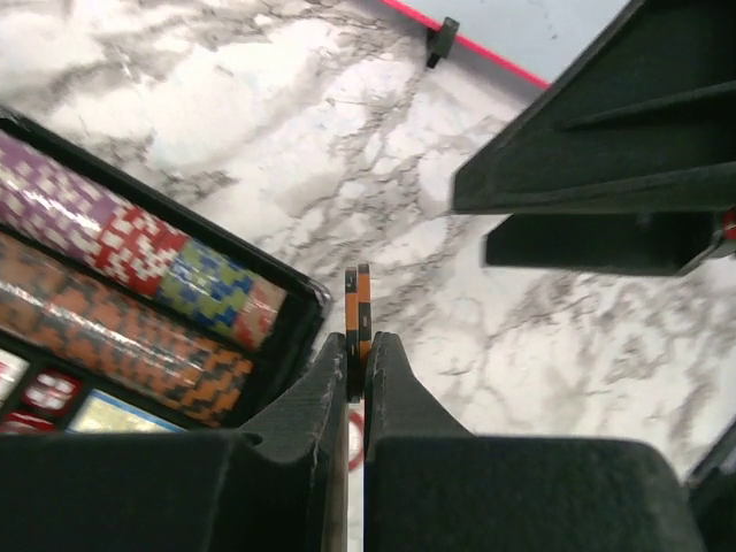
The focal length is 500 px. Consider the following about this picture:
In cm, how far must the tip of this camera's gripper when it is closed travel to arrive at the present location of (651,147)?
9.6

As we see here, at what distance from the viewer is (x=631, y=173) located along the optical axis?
0.426ft

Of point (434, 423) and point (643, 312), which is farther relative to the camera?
point (643, 312)

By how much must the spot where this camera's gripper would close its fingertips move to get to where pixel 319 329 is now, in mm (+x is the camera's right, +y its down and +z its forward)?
(-28, 11, 142)

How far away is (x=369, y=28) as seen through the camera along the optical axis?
0.422 metres

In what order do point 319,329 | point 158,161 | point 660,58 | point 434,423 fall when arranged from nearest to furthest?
1. point 434,423
2. point 660,58
3. point 319,329
4. point 158,161

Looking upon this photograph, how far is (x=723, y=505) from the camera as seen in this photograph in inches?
16.58

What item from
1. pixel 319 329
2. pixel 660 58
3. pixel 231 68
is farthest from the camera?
pixel 231 68

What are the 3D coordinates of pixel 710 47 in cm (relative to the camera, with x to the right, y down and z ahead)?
(9.1, -6.1, 12.8)

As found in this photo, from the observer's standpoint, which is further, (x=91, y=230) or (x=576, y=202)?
(x=91, y=230)

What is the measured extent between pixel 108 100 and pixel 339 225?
0.536 feet

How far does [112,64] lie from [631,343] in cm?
46.8

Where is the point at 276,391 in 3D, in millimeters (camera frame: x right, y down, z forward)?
(-48, 61, 265)

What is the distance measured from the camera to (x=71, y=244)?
0.246 metres

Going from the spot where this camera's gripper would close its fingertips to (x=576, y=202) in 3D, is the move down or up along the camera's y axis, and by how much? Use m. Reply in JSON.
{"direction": "up", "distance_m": 0.040}

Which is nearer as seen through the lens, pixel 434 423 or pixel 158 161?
pixel 434 423

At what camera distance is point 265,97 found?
1.183ft

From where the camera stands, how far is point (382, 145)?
0.392 meters

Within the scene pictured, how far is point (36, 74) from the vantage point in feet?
0.986

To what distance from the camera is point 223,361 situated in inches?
9.99

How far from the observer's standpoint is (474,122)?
442mm

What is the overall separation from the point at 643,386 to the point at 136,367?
415 mm

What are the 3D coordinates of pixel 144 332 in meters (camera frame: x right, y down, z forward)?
(-0.107, 0.027, 0.242)

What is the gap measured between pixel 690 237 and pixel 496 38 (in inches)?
12.16

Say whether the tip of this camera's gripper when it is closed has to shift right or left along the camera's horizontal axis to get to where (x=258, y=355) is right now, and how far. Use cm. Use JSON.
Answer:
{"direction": "left", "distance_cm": 5.9}

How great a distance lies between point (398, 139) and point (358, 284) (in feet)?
0.939

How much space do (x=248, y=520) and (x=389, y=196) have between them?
1.156ft
